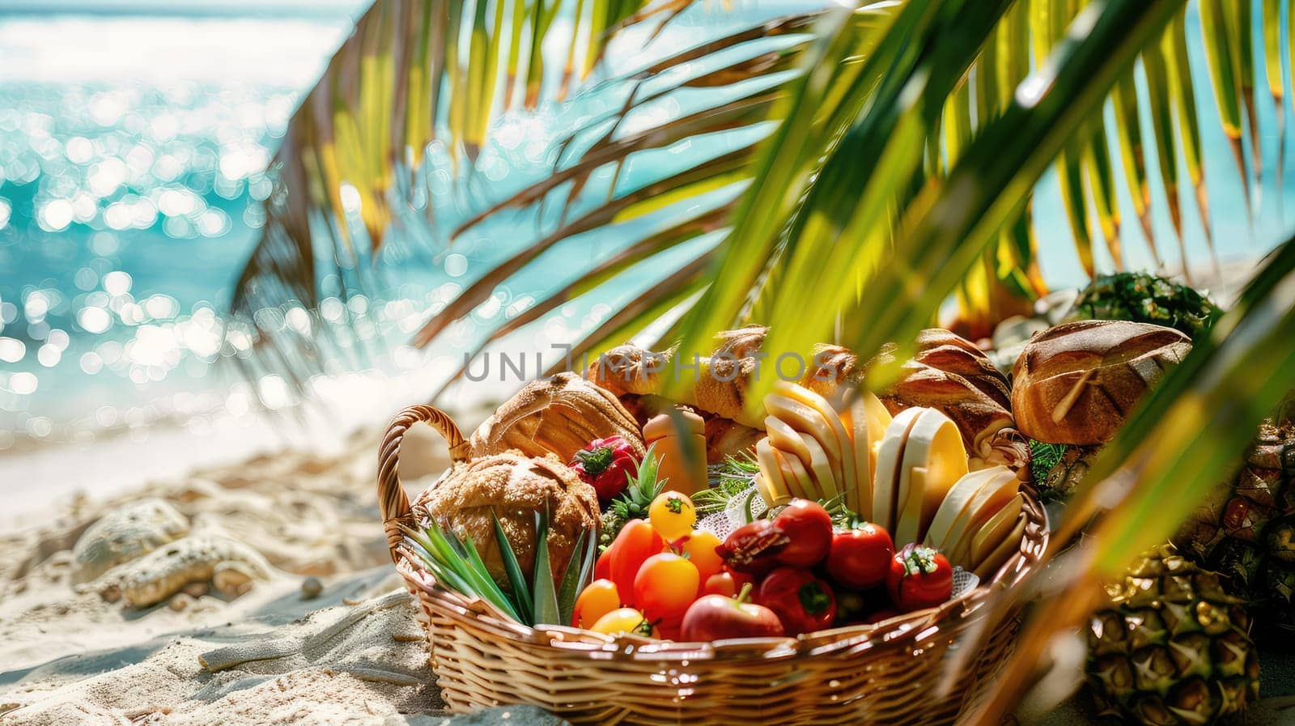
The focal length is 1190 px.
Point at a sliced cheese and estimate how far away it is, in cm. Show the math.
Position in the image: (926, 473)
Edges: (906, 542), (943, 414)
Apparent span = √((943 - 906)² + (542 - 414)²) = 133 px
True span ≈ 8.8 cm
Depth = focal length · true span / apparent span = 1190 · 8.8 / 133 = 78.7 cm
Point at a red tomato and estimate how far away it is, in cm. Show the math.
Position in the image: (632, 555)
Edges: (621, 598), (643, 520)
Apparent span = √((643 - 621)² + (598 - 520)²) = 81 px
True span ≈ 5.3 cm
Depth = focal length · true span / apparent span = 1190 · 5.3 / 81 = 77.9 cm
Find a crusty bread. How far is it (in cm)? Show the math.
Position in the image: (718, 373)
Edges: (588, 375), (852, 371)
Apparent span = √((852 - 588)² + (375 - 371)²) = 264 px
True span ≈ 21.6 cm
Depth = focal length · true span / apparent span = 1190 · 21.6 / 264 = 97.4 cm
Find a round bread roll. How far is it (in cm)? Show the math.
Position in the image: (1089, 377)
Edges: (1013, 413), (1182, 333)
Apparent span = √((1182 - 1013)² + (413 - 333)²) = 187 px
True span ≈ 13.3 cm
Depth = focal length · true span / apparent span = 1190 · 13.3 / 187 = 84.6 cm
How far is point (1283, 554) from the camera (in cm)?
76.8
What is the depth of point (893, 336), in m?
0.362
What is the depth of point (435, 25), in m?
0.781
